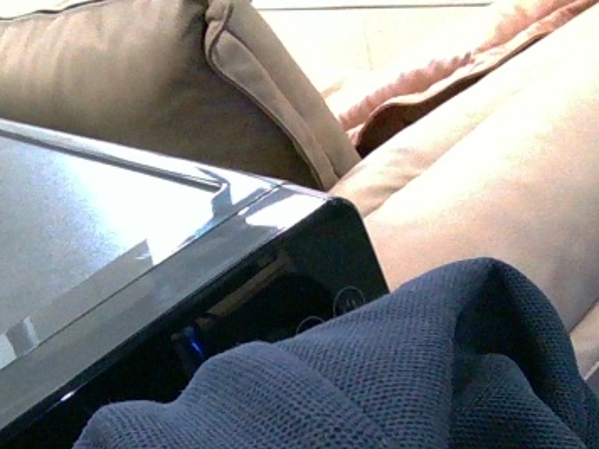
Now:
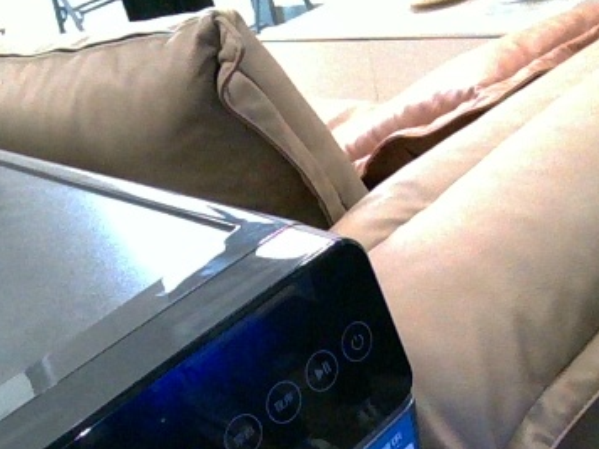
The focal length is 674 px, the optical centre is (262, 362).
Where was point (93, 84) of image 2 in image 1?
[76, 46]
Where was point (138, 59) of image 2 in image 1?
[123, 19]
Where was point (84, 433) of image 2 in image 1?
[58, 403]
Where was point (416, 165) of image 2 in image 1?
[411, 132]
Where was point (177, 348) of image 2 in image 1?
[158, 313]
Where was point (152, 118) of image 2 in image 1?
[137, 81]
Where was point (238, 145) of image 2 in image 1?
[227, 110]
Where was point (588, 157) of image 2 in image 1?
[589, 121]
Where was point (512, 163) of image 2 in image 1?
[510, 128]
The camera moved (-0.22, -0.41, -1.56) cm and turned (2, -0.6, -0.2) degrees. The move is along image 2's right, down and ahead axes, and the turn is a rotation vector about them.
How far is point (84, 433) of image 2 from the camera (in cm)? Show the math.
In image 1: (58, 403)
Lens distortion: small
Corrected for the turn = (58, 403) rotated by (-2, 0.6, 0.2) degrees = (65, 426)
Parallax in x = 65 − 84 = -19 px
Pixels from centre = 65 − 262 = -197 px
Depth = (focal length × move right − pixels from centre × move ahead) ÷ parallax = (674 × (-0.22) − (-197) × (-1.56)) ÷ (-19) = (-148.28 − 307.32) ÷ (-19) = -455.6 ÷ (-19) = 24.0 cm
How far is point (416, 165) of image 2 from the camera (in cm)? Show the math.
In image 1: (411, 132)
Lens distortion: small
Corrected for the turn = (411, 132) rotated by (-2, 0.6, 0.2) degrees = (417, 158)
Parallax in y = 158 − 165 = -7 px, too small to triangulate
Depth by eye ≈ 66.3 cm
